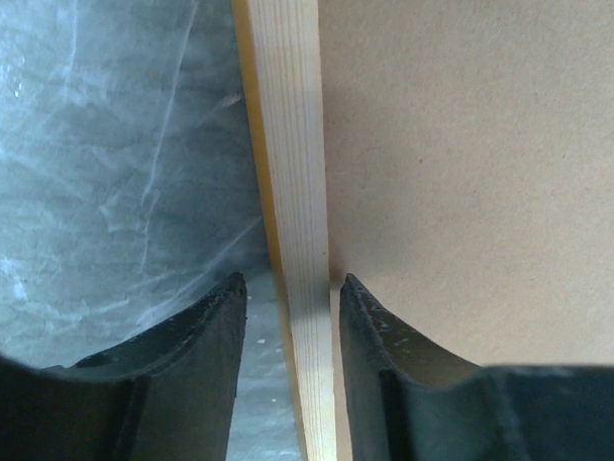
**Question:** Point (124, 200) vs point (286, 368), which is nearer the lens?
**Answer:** Point (124, 200) is nearer.

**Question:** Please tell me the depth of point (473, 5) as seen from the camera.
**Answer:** About 11.1 centimeters from the camera.

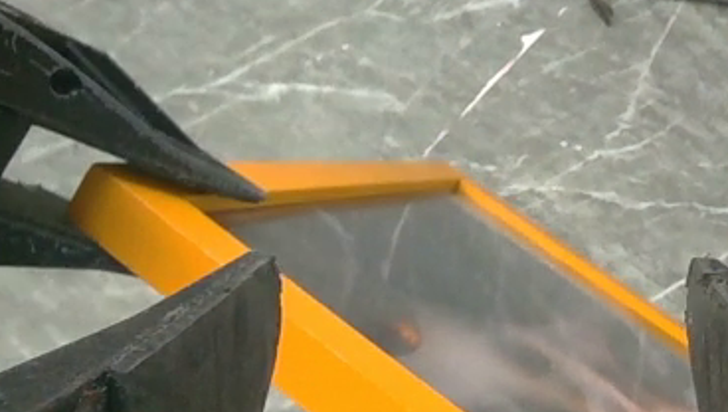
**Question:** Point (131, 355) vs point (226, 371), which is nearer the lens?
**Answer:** Point (131, 355) is nearer.

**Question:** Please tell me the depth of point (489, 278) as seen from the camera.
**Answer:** About 39.1 centimeters from the camera.

